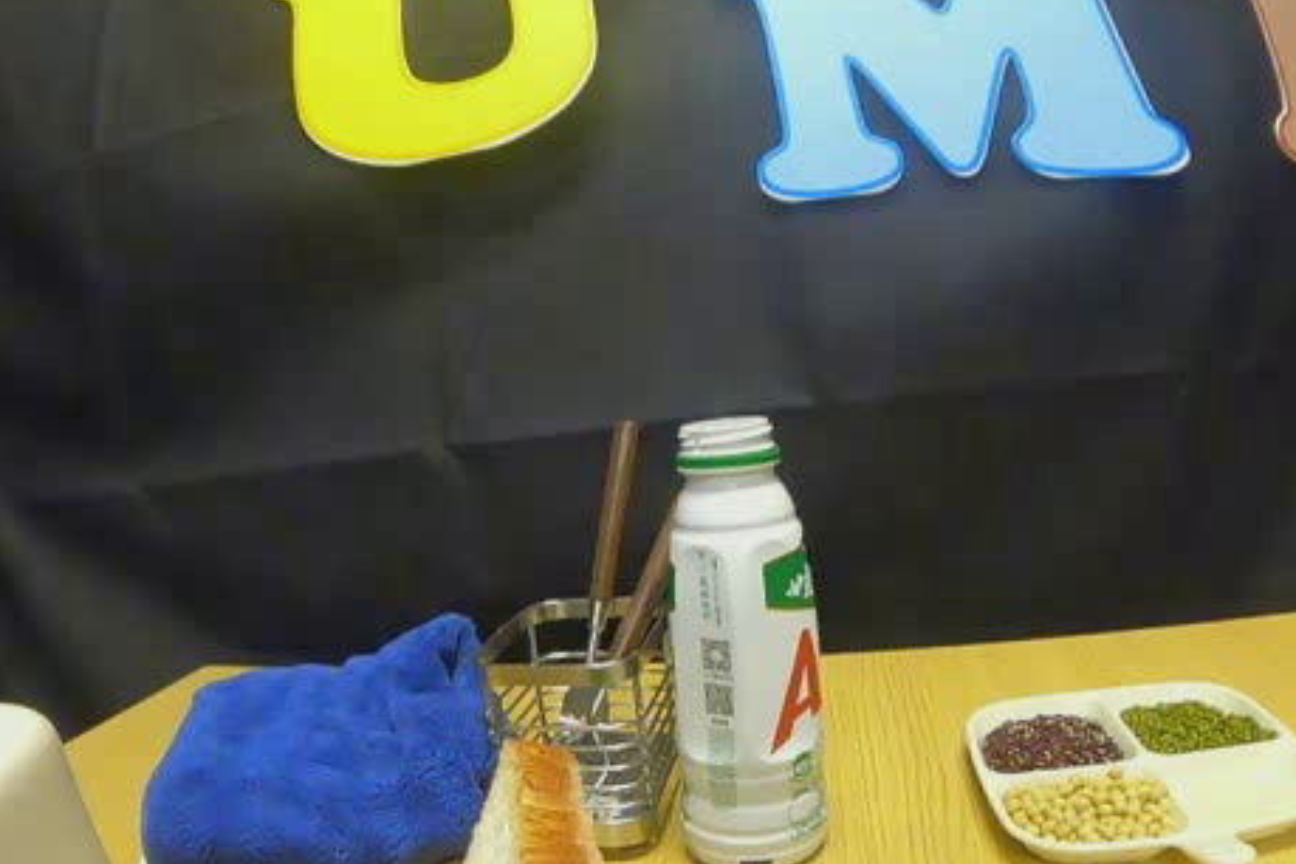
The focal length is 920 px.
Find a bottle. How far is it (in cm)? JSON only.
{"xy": [741, 549], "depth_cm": 34.3}
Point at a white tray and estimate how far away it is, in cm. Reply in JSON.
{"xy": [1255, 789], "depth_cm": 31.6}
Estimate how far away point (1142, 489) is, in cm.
63.6
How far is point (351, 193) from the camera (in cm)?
72.8
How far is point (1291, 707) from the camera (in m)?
0.40
